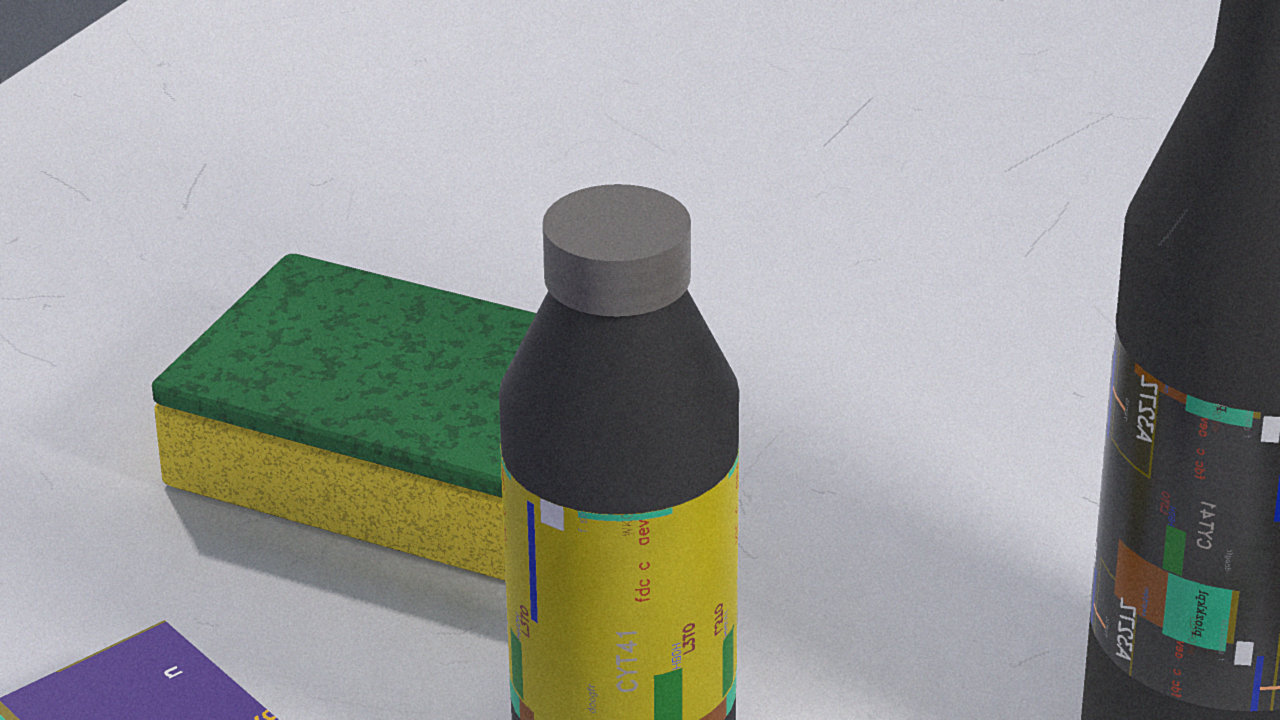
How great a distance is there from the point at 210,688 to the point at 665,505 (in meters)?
0.12

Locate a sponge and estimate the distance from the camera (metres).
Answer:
(349, 410), 0.783 metres

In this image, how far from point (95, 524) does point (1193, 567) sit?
0.28 m

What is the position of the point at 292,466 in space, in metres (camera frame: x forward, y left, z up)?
(0.786, 0.084, -0.026)

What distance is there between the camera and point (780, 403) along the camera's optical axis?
2.754 ft

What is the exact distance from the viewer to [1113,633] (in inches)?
26.93

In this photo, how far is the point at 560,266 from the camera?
0.65 metres

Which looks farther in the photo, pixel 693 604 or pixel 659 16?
pixel 659 16

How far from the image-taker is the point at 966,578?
777 mm

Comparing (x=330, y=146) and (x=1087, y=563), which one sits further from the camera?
(x=330, y=146)

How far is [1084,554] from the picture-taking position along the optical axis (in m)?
0.79

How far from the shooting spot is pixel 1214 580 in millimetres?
657

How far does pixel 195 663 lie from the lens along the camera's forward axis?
720 mm

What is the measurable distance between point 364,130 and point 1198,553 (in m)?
0.38

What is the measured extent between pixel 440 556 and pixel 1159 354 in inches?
8.34

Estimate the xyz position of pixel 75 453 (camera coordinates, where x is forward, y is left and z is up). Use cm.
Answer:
(82.3, 14.3, -2.4)

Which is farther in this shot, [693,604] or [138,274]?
[138,274]

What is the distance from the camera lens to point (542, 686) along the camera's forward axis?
27.45 inches
